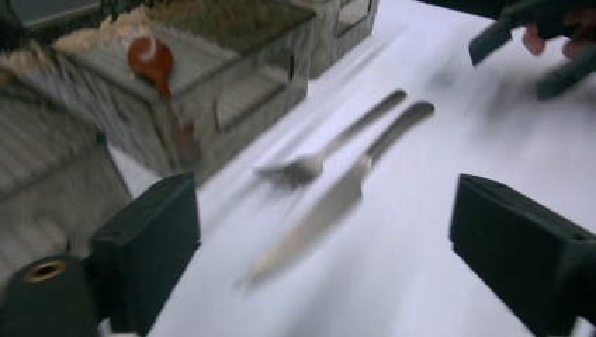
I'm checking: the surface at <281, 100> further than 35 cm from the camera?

no

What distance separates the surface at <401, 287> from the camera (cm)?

Close to 17.4 cm.

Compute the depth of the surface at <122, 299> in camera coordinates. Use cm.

6.1 cm, roughly.

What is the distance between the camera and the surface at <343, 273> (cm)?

Approximately 17.7 cm.

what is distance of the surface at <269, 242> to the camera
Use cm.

18.8 cm from the camera.

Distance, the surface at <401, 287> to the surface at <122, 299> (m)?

It comes to 0.153 m.

